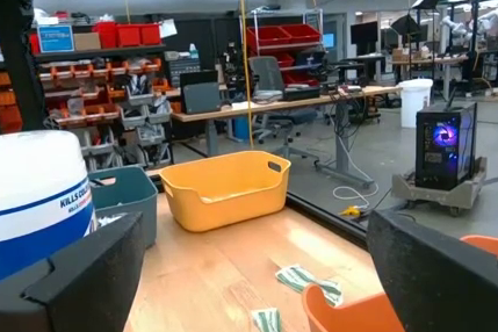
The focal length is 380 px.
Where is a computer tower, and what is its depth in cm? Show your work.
Pixel: (445, 125)
Endpoints: (444, 190), (447, 109)
Size in the image = √((447 − 444)² + (190 − 109)²) = 81 px
Actual size ≈ 50.7 cm
Distance from the camera = focal length × actual size ÷ size in the image = 380 × 50.7 ÷ 81 = 237.9 cm
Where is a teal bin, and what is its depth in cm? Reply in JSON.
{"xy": [125, 194], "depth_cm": 67.9}
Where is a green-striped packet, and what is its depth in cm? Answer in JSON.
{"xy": [293, 275], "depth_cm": 44.0}
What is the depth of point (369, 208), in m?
2.505
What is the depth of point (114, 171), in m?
0.695
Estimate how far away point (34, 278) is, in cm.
6.6
